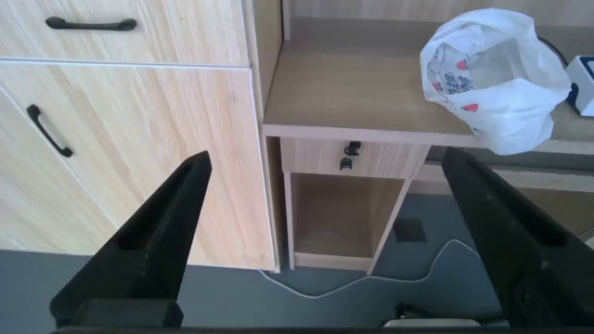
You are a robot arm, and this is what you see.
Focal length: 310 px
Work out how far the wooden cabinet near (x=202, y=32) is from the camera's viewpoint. The wooden cabinet near (x=202, y=32) sits 17.3 in from the camera.
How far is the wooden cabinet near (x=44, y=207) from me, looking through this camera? The wooden cabinet near (x=44, y=207) lies at roughly 32.6 in from the camera.
